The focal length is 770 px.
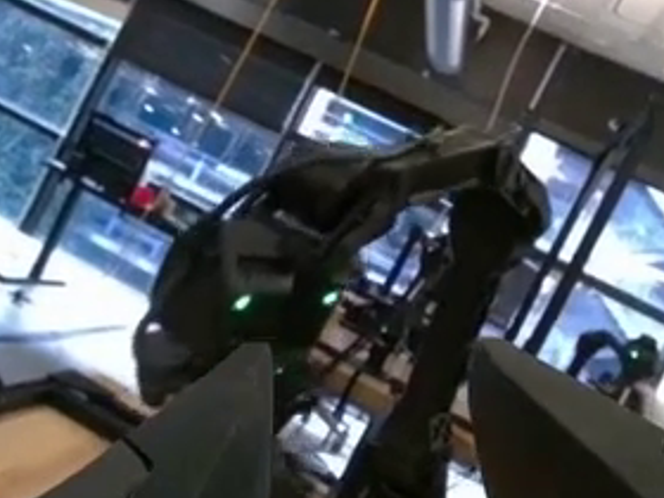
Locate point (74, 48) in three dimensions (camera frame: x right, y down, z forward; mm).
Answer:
(-1635, -1269, 4789)

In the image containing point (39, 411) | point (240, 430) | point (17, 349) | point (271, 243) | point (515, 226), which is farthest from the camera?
point (17, 349)

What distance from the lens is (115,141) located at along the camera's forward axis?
3.93 m

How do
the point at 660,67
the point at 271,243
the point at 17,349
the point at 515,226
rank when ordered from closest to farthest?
the point at 271,243 < the point at 515,226 < the point at 17,349 < the point at 660,67

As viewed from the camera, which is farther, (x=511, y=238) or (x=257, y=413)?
(x=511, y=238)

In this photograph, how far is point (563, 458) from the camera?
7.6cm

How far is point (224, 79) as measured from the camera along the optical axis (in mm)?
4643

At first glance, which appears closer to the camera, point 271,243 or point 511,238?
point 271,243

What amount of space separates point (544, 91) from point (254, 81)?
171.1cm

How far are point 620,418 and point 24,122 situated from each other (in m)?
5.14

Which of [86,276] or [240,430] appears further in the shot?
[86,276]

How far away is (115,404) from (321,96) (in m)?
3.92

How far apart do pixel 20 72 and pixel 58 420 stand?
4.57 m

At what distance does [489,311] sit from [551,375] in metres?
0.69

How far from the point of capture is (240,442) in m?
0.08

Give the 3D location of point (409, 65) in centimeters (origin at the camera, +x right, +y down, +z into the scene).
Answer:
(44.9, -108.6, 456.4)

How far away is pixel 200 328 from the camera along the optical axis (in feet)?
1.45

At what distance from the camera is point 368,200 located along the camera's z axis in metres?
0.49

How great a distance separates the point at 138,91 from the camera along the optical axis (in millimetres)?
4710

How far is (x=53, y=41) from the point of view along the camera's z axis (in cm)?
480.5

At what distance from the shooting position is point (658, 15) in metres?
4.03

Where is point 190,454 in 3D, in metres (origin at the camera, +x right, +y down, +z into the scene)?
(-0.013, 0.019, 0.071)

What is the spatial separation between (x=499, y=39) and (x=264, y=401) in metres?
4.76
